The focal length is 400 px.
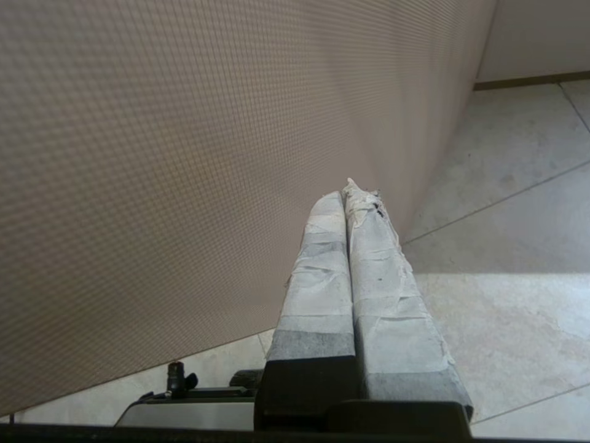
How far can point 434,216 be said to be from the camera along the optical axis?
75.7cm

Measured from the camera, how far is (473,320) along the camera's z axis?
0.711m

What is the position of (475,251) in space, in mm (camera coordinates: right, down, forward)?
(337, 56, 726)

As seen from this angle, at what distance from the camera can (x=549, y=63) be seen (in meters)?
0.663

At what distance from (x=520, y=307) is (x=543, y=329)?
0.052 m

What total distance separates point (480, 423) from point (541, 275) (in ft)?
0.929

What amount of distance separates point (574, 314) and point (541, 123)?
35.8cm

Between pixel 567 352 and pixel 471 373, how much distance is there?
16.6 cm

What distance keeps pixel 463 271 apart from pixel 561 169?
0.864 ft

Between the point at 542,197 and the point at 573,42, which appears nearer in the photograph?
the point at 573,42

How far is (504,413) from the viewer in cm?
67.3

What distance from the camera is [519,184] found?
2.381 feet

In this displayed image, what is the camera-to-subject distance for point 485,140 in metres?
0.757

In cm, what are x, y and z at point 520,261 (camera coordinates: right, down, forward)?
(41.2, 7.2, 70.3)

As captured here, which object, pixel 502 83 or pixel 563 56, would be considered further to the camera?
pixel 502 83

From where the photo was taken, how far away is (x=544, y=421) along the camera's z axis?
654 mm

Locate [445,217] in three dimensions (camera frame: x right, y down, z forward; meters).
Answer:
(0.289, -0.008, 0.752)

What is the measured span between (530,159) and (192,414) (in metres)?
0.727

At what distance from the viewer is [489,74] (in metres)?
0.701

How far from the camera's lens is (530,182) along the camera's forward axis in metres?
0.722
